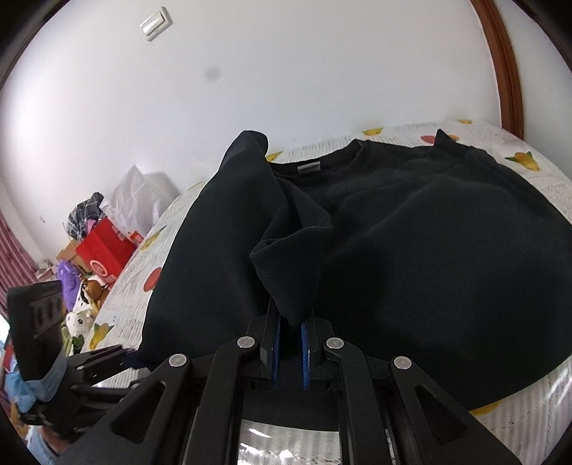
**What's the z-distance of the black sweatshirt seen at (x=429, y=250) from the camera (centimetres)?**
I'd say 15.0 cm.

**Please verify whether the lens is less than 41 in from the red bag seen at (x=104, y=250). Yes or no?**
yes

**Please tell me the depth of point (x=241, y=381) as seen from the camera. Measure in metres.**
0.066 m, roughly.

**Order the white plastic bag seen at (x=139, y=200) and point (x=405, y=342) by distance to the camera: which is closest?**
Going with point (x=405, y=342).

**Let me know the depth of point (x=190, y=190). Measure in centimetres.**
About 57.7 cm from the camera.

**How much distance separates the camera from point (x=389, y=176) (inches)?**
Looks like 9.7 in.

